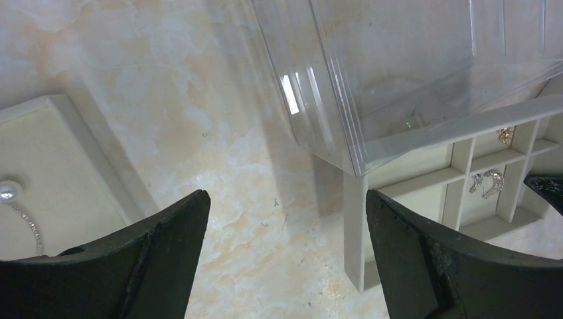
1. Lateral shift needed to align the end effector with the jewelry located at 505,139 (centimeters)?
Right by 20.7 centimetres.
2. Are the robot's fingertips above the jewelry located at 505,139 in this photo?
No.
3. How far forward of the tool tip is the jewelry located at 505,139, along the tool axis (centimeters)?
10.6 centimetres.
